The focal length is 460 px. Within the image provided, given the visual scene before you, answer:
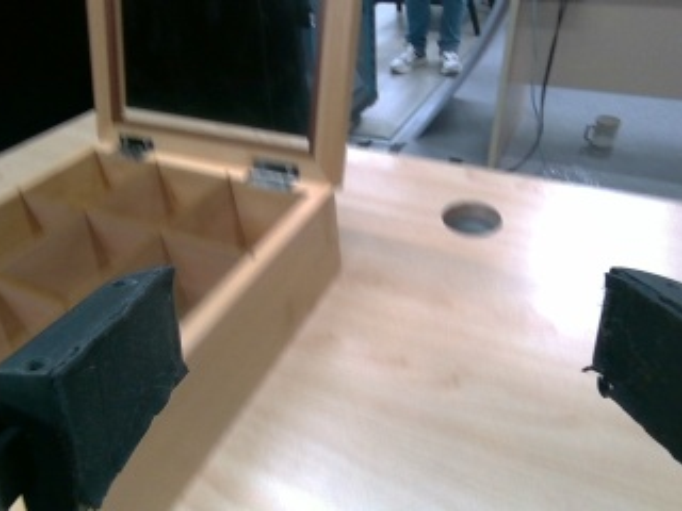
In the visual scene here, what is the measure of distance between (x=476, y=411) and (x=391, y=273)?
0.406 feet

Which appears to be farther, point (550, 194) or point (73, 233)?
point (550, 194)

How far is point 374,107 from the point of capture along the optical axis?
2204 millimetres

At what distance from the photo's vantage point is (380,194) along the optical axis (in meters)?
0.43

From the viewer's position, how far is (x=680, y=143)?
1.75 metres

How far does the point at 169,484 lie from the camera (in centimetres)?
22.6

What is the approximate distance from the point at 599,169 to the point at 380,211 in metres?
1.57

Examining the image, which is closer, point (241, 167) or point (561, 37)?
point (241, 167)

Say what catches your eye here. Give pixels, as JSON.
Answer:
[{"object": "box", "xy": [109, 265]}]

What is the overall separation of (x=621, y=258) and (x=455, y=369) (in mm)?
163

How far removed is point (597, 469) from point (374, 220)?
24.4 centimetres

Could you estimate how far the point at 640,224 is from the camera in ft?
1.19

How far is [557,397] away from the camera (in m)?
0.26

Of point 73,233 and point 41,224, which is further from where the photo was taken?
point 41,224

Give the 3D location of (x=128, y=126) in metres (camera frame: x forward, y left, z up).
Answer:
(0.378, 0.172, 0.105)

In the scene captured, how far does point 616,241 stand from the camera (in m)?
0.35

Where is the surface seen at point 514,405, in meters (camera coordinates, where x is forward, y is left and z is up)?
(0.255, -0.096, -0.083)

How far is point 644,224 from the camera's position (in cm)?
36.2
